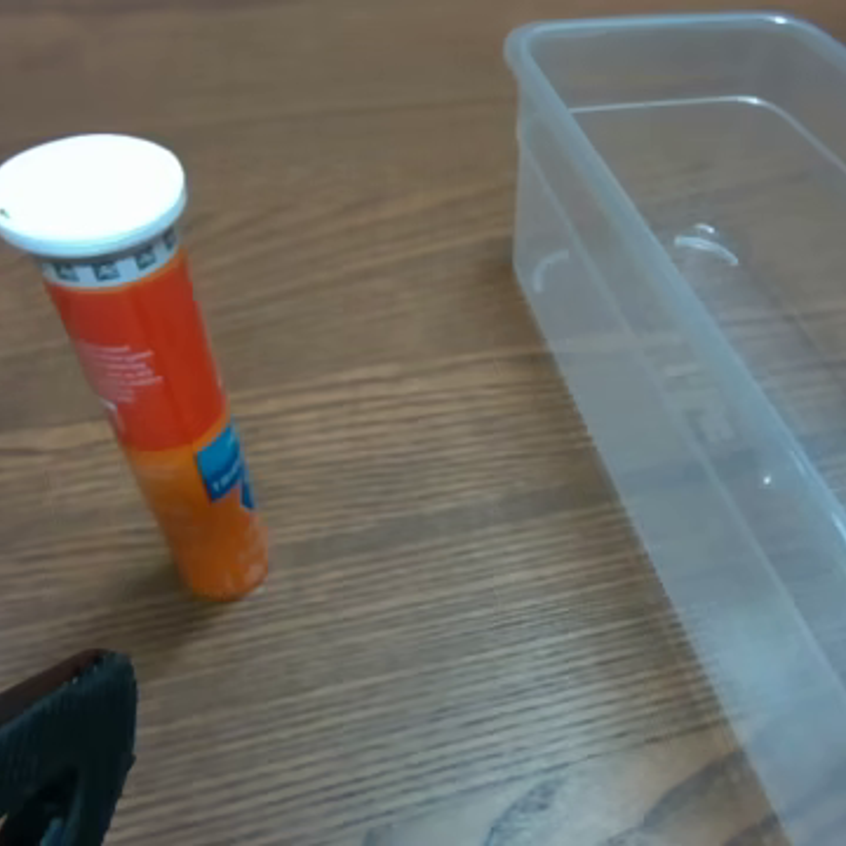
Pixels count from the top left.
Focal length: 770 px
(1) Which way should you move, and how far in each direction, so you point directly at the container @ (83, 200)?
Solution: left by 7.2 cm and up by 4.9 cm
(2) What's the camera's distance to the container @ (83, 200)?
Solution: roughly 13.3 cm
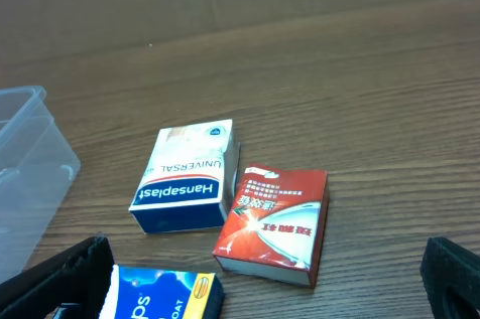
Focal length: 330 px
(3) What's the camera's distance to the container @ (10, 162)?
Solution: roughly 27.2 cm
